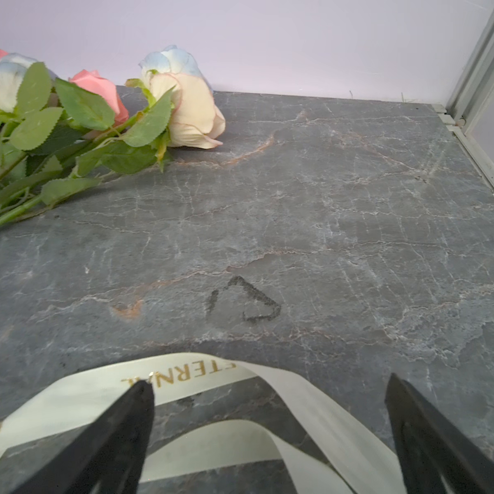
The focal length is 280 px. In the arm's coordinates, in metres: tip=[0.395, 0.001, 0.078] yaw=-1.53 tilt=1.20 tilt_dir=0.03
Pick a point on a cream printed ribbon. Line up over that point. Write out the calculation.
Cream printed ribbon: at (196, 371)
Where the gripper would land: (264, 434)
Gap right in the image: about -0.040 m
Gap up in the image: about 0.028 m
Image right, in the arm's axes = (cos(yaw), sin(yaw)) = (cos(-1.53), sin(-1.53)) = (0.041, -0.999)
Image up, in the arm's axes = (-sin(yaw), cos(yaw)) = (0.999, 0.041)
Move = gap right * image right + gap up * image up = -0.040 * (0.041, -0.999) + 0.028 * (0.999, 0.041) = (0.026, 0.041) m
New position = tip + move = (0.395, 0.001) + (0.026, 0.041) = (0.421, 0.042) m
Length of the move = sqrt(0.026^2 + 0.041^2) = 0.049 m
Lined up before the move (within 0.02 m)? 0.049 >= 0.02, so no
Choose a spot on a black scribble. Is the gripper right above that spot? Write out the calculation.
Black scribble: at (246, 299)
Where the gripper would land: (264, 434)
Gap right in the image: about -0.012 m
Gap up in the image: about 0.072 m
Image right, in the arm's axes = (cos(yaw), sin(yaw)) = (cos(-1.53), sin(-1.53)) = (0.041, -0.999)
Image up, in the arm's axes = (-sin(yaw), cos(yaw)) = (0.999, 0.041)
Move = gap right * image right + gap up * image up = -0.012 * (0.041, -0.999) + 0.072 * (0.999, 0.041) = (0.071, 0.015) m
New position = tip + move = (0.395, 0.001) + (0.071, 0.015) = (0.466, 0.016) m
Length of the move = sqrt(0.071^2 + 0.015^2) = 0.073 m
Lined up (within 0.02 m)? 0.073 >= 0.02, so no
